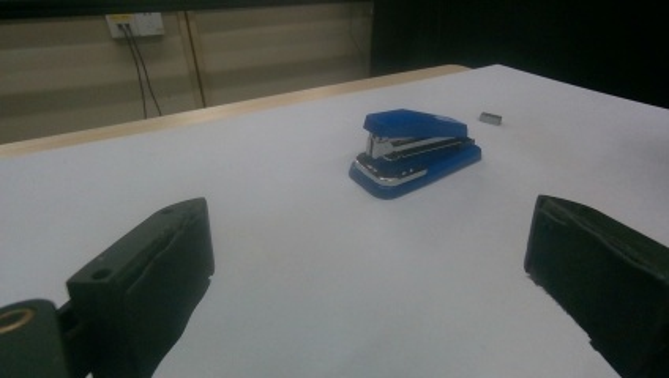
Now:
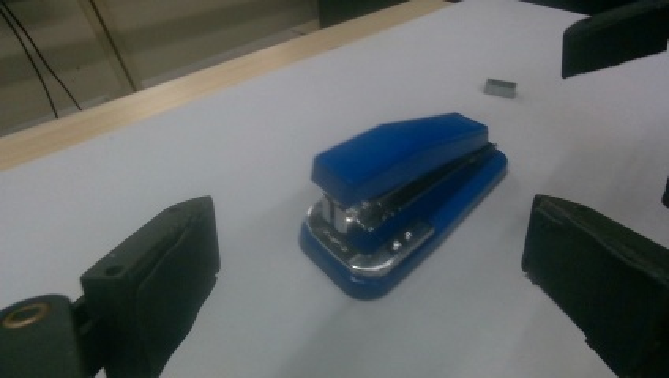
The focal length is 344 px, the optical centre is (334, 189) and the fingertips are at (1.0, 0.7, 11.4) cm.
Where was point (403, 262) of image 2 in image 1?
[407, 183]
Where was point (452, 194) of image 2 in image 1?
[441, 160]
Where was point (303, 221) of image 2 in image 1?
[352, 161]
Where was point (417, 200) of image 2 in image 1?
[419, 155]
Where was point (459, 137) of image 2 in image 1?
[448, 124]
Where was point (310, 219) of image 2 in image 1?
[357, 158]
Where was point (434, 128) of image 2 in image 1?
[434, 117]
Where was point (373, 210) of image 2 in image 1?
[392, 152]
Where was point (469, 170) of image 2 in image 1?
[454, 150]
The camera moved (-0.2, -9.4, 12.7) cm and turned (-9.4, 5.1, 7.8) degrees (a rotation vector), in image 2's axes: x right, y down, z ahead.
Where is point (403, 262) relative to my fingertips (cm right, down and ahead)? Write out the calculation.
Same point in image 1: (407, 183)
Lens distortion: small
Corrected for the turn = (407, 183) rotated by (9.4, -5.1, -7.8) degrees = (371, 119)
Parallax in y = 119 - 262 = -143 px
Pixels from centre = 119 - 189 = -70 px
Depth = (focal length · move down - pixels from centre · move ahead) / parallax = (344 · (-9.4) - (-70) · 12.7) / (-143) = (-3233.6 - (-889)) / (-143) = -2344.6 / (-143) = 16.4 cm
Right of the camera = (x - centre x) · depth / focal length = (403 - 334) · 16.4 / 344 = 3.3 cm
Down from the camera = (y - centre y) · depth / focal length = (262 - 189) · 16.4 / 344 = 3.5 cm
Offset = (right, down, depth) - fingertips = (3.3, 3.5, 16.4) - (1.0, 0.7, 11.4) = (2.3, 2.8, 5.0) cm
Between the fingers? no
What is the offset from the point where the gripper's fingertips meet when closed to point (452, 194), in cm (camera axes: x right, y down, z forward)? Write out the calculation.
Same point in image 1: (441, 160)
Lens distortion: small
Corrected for the turn = (441, 160) rotated by (9.4, -5.1, -7.8) degrees = (402, 91)
Parallax in y = 91 - 194 = -103 px
Pixels from centre = 91 - 189 = -98 px
Depth = (focal length · move down - pixels from centre · move ahead) / parallax = (344 · (-9.4) - (-98) · 12.7) / (-103) = (-3233.6 - (-1244.6)) / (-103) = -1989 / (-103) = 19.3 cm
Right of the camera = (x - centre x) · depth / focal length = (452 - 334) · 19.3 / 344 = 6.6 cm
Down from the camera = (y - centre y) · depth / focal length = (194 - 189) · 19.3 / 344 = 0.3 cm
Offset = (right, down, depth) - fingertips = (6.6, 0.3, 19.3) - (1.0, 0.7, 11.4) = (5.6, -0.4, 7.9) cm
Between the fingers? no
